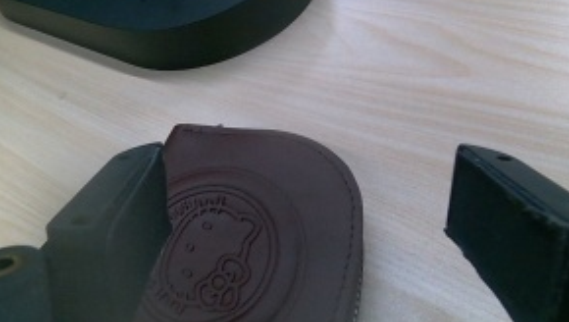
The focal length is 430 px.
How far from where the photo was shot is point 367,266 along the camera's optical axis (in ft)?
0.50

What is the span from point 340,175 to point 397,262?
38 mm

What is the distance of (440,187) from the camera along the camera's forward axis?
0.541 feet

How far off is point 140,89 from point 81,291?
0.18 meters

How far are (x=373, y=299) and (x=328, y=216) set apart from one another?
0.03 meters

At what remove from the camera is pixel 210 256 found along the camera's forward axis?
5.38 inches

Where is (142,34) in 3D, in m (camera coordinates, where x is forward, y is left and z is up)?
(0.218, 0.075, 0.066)

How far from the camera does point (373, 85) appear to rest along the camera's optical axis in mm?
200

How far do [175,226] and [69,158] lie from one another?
0.10m

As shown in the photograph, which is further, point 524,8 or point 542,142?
point 524,8

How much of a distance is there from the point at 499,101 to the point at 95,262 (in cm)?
17.1

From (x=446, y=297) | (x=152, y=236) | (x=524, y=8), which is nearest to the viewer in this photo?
(x=152, y=236)

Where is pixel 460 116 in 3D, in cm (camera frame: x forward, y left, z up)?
(18.1, -7.4, 1.9)

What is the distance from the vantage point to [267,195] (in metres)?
0.14

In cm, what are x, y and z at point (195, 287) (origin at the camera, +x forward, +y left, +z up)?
(13.2, 2.8, -3.9)

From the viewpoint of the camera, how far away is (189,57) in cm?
22.8

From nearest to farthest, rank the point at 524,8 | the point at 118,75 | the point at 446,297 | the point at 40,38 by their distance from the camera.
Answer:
1. the point at 446,297
2. the point at 524,8
3. the point at 118,75
4. the point at 40,38

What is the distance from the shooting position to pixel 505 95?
0.18 metres

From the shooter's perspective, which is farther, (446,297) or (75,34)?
(75,34)

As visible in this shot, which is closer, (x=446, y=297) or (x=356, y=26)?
(x=446, y=297)

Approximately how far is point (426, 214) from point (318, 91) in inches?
3.09

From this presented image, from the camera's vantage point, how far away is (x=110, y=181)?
0.08 metres

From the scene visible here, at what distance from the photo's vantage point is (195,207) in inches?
5.83
